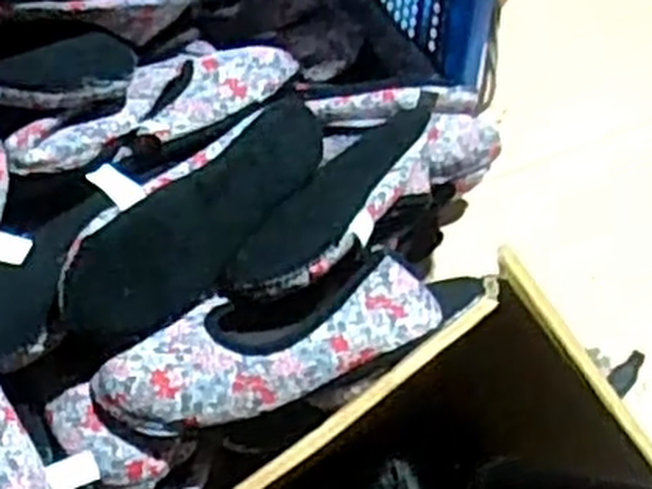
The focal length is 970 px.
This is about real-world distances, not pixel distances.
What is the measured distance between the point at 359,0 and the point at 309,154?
31.6cm

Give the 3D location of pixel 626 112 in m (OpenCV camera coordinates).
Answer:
(0.503, -0.217, 1.695)

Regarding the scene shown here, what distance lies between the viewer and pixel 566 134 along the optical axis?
179.3 cm

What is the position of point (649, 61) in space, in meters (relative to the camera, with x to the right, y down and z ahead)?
(0.519, -0.290, 1.634)

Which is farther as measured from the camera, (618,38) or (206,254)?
(618,38)

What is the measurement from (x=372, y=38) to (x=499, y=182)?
0.940 metres

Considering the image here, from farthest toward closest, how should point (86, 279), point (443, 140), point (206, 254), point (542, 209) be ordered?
1. point (542, 209)
2. point (443, 140)
3. point (206, 254)
4. point (86, 279)

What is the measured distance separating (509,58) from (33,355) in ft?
4.363

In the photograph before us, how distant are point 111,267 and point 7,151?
5.70 inches

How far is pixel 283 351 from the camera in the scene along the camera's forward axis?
0.676m

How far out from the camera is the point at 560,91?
1769mm

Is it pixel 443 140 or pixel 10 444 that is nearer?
pixel 10 444

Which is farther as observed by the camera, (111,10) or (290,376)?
(111,10)

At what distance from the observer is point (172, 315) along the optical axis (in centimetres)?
70.1

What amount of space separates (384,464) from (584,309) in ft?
3.339

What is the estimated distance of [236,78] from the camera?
0.811 meters

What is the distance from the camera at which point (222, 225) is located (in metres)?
0.719

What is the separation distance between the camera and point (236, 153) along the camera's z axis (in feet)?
2.351

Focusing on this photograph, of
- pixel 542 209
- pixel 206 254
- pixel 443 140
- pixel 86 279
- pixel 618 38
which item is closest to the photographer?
pixel 86 279

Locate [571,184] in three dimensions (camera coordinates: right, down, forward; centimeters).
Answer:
(43.7, -10.3, 178.3)

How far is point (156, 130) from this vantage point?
2.550 feet

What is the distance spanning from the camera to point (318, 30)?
104.3 cm

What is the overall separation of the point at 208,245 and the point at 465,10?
44.1cm
